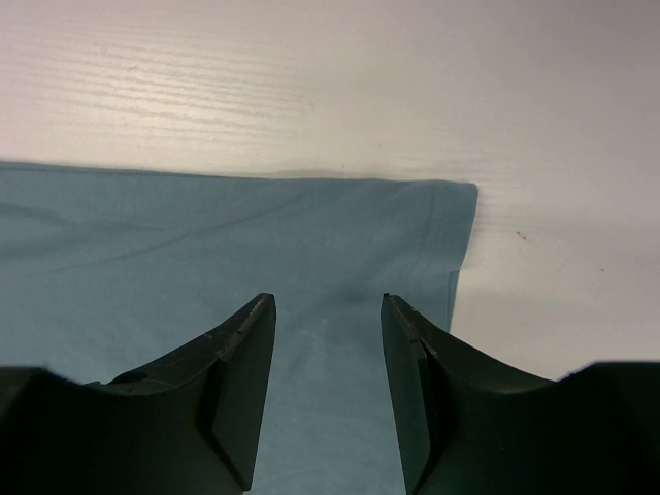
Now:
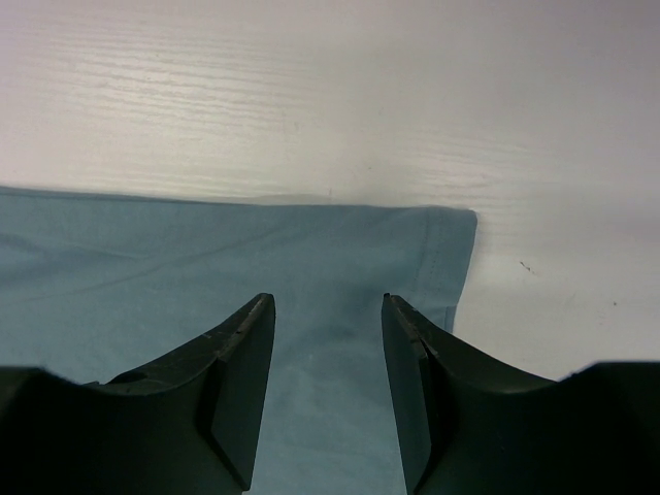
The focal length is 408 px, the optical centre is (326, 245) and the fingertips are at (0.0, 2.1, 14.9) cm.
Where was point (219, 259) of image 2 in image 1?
[239, 230]
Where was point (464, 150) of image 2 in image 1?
[466, 129]
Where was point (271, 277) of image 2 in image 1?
[288, 247]
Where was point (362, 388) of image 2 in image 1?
[371, 352]
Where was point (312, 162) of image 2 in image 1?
[327, 138]
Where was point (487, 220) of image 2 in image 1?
[487, 192]
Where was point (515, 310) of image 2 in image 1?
[512, 276]
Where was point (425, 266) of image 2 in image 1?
[430, 234]
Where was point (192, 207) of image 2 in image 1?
[215, 181]
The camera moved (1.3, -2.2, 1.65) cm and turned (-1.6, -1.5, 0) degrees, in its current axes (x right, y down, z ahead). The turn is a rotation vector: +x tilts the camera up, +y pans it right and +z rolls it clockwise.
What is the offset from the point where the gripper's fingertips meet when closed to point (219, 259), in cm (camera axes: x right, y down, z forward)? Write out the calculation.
Match in image 1: (239, 230)
Lens distortion: small
Corrected for the turn = (239, 230) rotated by (1.6, 1.5, 0) degrees = (250, 219)
Shift in y = 219 - 259 = -40 px
Pixels from centre = 219 - 245 = -26 px
Depth = (focal length * move down - pixels from centre * move ahead) / shift = (408 * (-2.2) - (-26) * 1.65) / (-40) = (-897.6 - (-42.9)) / (-40) = -854.7 / (-40) = 21.4 cm
Right of the camera = (x - centre x) * depth / focal length = (219 - 326) * 21.4 / 408 = -5.6 cm
Down from the camera = (y - centre y) * depth / focal length = (259 - 245) * 21.4 / 408 = 0.7 cm
From the fingertips = (right, down, depth) - fingertips = (-5.6, 0.7, 21.4) - (0.0, 2.1, 14.9) = (-5.6, -1.4, 6.5) cm
Would closing now pinch that exact spot? no
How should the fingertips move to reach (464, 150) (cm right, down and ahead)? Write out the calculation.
Match in image 1: (466, 129)
Lens distortion: small
Corrected for the turn = (466, 129) rotated by (1.6, 1.5, 0) degrees = (479, 115)
Shift in y = 115 - 150 = -35 px
Pixels from centre = 115 - 245 = -130 px
Depth = (focal length * move down - pixels from centre * move ahead) / shift = (408 * (-2.2) - (-130) * 1.65) / (-35) = (-897.6 - (-214.5)) / (-35) = -683.1 / (-35) = 19.5 cm
Right of the camera = (x - centre x) * depth / focal length = (464 - 326) * 19.5 / 408 = 6.6 cm
Down from the camera = (y - centre y) * depth / focal length = (150 - 245) * 19.5 / 408 = -4.5 cm
From the fingertips = (right, down, depth) - fingertips = (6.6, -4.5, 19.5) - (0.0, 2.1, 14.9) = (6.6, -6.6, 4.6) cm
Would closing now pinch that exact spot? no
